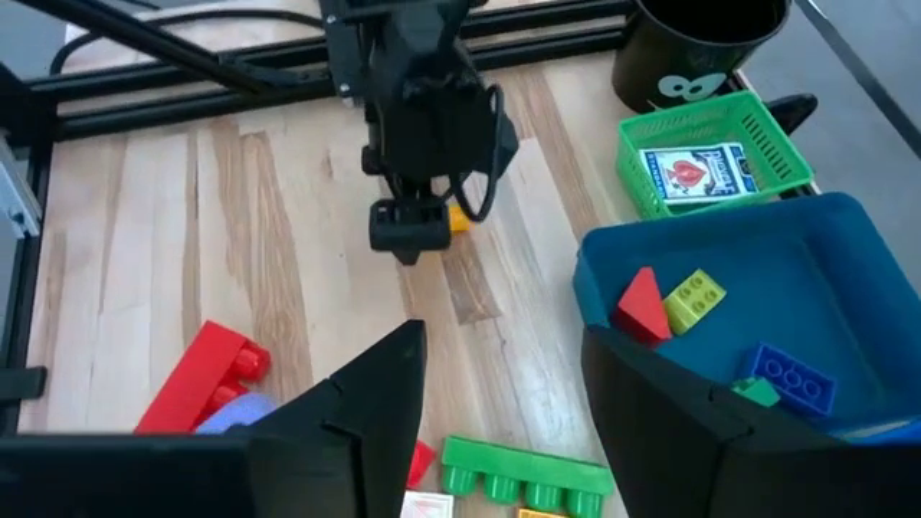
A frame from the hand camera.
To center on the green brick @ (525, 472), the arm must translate right.
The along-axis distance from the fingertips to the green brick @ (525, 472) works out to 0.171 meters.
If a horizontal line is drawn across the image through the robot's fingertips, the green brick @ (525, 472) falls below it.
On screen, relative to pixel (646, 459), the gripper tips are higher.
